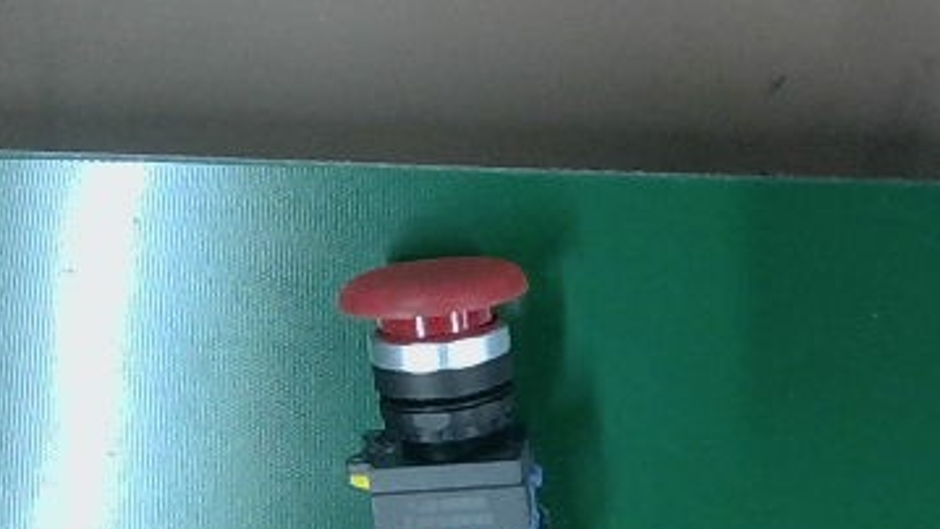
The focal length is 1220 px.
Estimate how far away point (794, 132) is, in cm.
33.0
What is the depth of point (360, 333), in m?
0.272
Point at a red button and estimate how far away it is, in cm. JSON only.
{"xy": [433, 299], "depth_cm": 24.3}
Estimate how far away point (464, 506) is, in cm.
25.0
